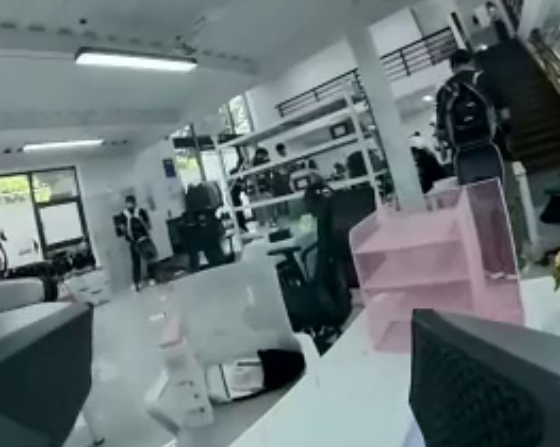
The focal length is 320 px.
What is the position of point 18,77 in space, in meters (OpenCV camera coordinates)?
(-2.691, -1.396, 2.445)

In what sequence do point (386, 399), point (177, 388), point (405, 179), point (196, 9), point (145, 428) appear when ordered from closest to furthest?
1. point (386, 399)
2. point (177, 388)
3. point (145, 428)
4. point (196, 9)
5. point (405, 179)

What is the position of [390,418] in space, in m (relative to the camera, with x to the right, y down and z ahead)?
(0.187, 0.330, 0.515)

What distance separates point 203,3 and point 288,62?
1600 millimetres

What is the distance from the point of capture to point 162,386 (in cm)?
105.9

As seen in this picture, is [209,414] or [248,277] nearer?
[209,414]

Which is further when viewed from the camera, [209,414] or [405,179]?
[405,179]

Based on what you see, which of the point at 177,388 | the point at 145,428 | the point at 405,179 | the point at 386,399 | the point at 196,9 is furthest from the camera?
the point at 405,179

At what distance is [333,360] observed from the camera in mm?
741

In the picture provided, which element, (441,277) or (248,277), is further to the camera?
(248,277)

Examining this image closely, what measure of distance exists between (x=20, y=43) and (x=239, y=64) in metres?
2.608

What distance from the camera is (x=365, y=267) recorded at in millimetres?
704

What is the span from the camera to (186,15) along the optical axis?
97.43 inches

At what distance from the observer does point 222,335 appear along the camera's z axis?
130.8cm

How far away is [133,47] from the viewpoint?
2.624 m

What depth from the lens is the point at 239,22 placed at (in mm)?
2863

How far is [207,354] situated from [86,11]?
259.9cm

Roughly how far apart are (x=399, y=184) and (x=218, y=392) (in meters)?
2.776

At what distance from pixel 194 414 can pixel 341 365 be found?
0.618 meters

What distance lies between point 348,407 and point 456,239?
365 millimetres

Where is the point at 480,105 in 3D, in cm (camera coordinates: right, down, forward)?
(139.8, -75.2, 195.6)

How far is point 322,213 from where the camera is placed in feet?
5.917

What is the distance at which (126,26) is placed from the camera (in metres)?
2.329
